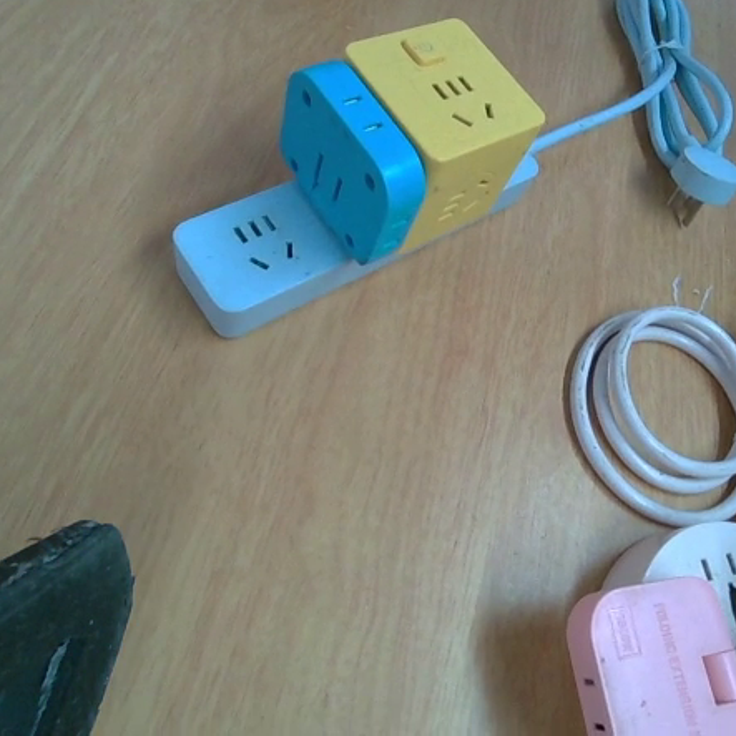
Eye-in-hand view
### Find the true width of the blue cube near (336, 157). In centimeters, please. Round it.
7 cm wide.

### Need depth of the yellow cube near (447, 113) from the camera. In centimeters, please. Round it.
That's 23 cm.

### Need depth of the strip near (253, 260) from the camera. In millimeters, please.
249 mm.

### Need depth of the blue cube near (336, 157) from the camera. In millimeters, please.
The blue cube near (336, 157) sits about 230 mm away.

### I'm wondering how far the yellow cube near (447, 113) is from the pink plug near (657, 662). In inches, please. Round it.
My estimate is 8 in.

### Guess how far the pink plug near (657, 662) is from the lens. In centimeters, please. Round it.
Maybe 21 cm.

